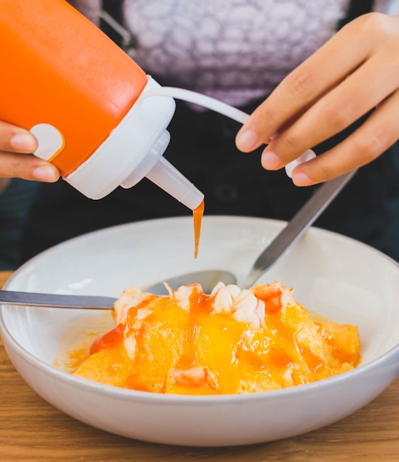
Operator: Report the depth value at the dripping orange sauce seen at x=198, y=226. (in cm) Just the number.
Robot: 54.0
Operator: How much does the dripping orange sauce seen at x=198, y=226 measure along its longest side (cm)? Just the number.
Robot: 3.2
